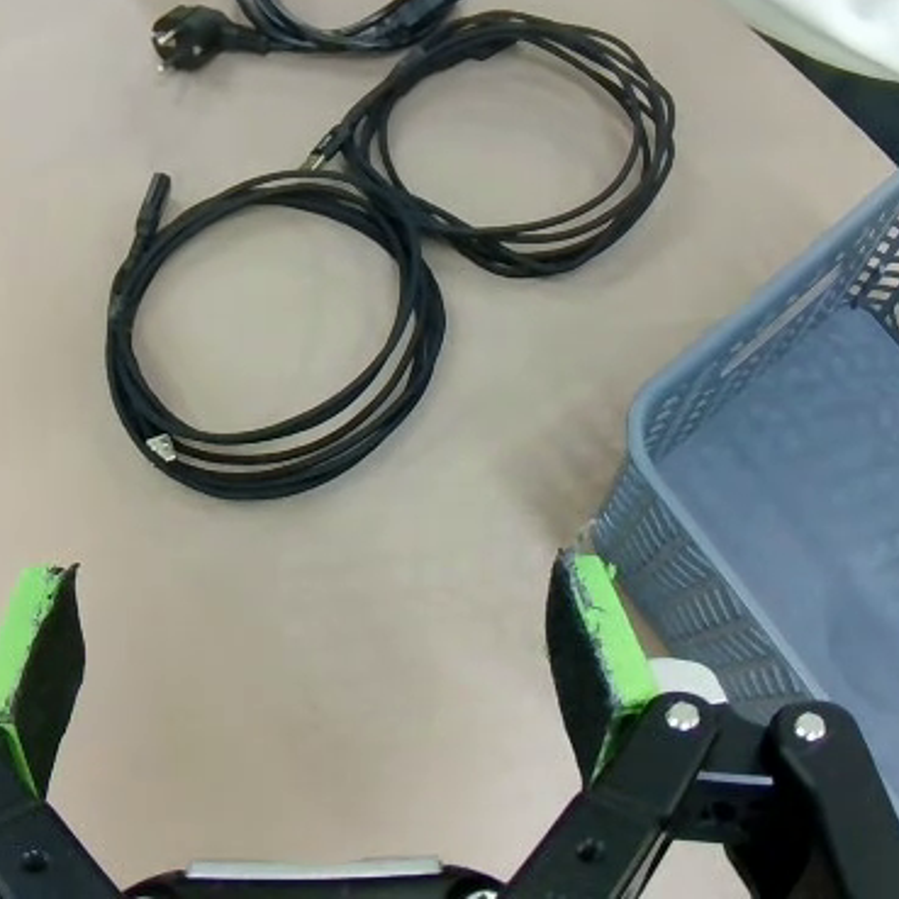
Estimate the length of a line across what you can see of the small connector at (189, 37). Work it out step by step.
Real size ≈ 5.3 cm
Edges: (153, 46), (239, 25)
Apparent size = sqrt((239 - 153)^2 + (46 - 25)^2) = 89 px
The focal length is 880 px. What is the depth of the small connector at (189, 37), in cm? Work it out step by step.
Depth = focal length * real size / apparent size = 880 * 5.3 / 89 = 52.4 cm
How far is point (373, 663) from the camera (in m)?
0.363
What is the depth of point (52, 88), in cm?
52.5
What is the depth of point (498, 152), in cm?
46.9
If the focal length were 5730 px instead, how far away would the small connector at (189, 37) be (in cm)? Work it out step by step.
Depth = focal length * real size / apparent size = 5730 * 5.3 / 89 = 341.2 cm
